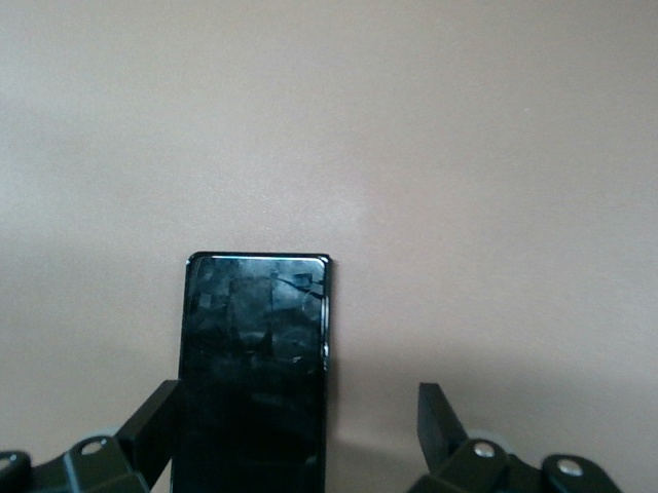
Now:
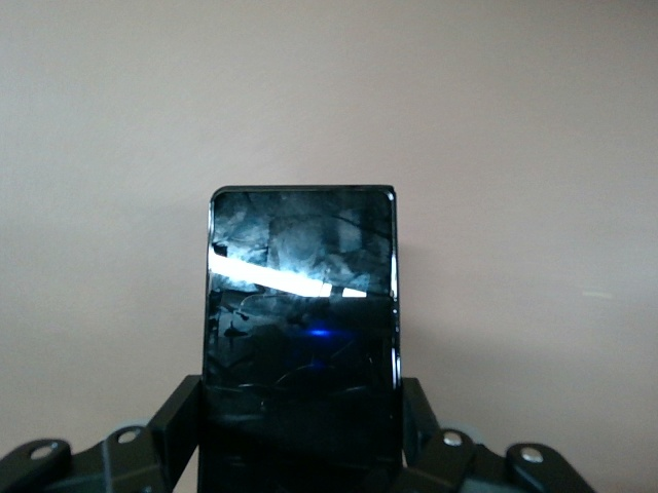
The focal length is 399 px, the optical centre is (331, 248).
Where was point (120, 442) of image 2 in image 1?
on the gripper
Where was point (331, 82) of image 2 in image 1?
[405, 66]
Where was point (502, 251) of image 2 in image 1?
[630, 259]
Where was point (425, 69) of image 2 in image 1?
[517, 44]
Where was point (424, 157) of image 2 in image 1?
[521, 147]
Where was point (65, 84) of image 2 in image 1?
[114, 85]
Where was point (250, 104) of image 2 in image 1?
[311, 95]
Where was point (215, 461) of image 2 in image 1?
moved
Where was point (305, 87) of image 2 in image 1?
[375, 73]
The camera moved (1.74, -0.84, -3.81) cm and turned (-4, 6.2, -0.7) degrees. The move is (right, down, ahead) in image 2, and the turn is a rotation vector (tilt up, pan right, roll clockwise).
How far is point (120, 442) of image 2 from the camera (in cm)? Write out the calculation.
Same point in image 1: it moves with the camera, so can't triangulate
Depth ≈ 10.8 cm
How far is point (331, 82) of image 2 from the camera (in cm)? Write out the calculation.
Same point in image 1: (405, 66)
Lens distortion: small
Without the rotation = (405, 66) rotated by (4, -6.2, 0.7) degrees = (365, 35)
Disparity in y = 35 - 82 = -47 px
Pixels from centre = 35 - 248 = -213 px
Depth = (focal length * move down - pixels from centre * move ahead) / disparity = (399 * (-0.84) - (-213) * (-3.81)) / (-47) = (-335.16 - 811.53) / (-47) = -1146.69 / (-47) = 24.4 cm
